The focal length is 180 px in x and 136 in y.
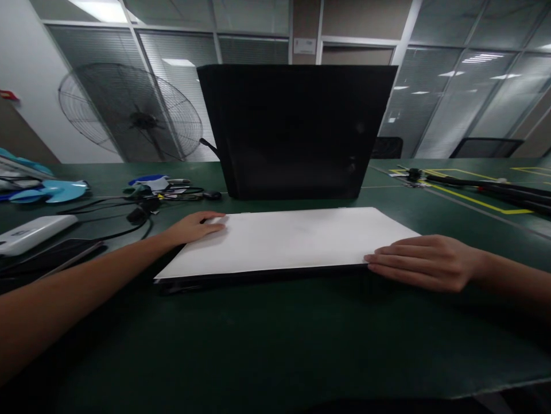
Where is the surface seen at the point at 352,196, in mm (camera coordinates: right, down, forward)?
(257, -46, 580)

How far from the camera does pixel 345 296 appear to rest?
0.24 meters

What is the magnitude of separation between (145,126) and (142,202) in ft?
4.64

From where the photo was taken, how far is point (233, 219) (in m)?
0.46

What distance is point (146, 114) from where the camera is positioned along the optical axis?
1507 mm

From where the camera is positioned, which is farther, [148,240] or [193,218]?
[193,218]

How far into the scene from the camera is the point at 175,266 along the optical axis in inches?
11.16

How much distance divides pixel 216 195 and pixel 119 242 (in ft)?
0.94

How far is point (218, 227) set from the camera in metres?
0.40

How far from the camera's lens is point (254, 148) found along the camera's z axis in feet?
1.53

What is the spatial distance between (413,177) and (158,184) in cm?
104.9

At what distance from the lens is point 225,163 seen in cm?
51.5

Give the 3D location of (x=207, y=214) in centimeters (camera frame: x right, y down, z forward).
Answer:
(-15.6, 2.4, 42.9)

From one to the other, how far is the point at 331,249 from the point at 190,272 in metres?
0.22

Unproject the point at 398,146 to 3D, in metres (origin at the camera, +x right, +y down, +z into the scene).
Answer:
(1.373, -0.895, 1.889)

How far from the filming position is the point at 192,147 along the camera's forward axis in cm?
294.7

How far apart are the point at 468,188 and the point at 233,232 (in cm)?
91.6

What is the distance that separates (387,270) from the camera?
8.63 inches

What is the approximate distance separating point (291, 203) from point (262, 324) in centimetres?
42.3
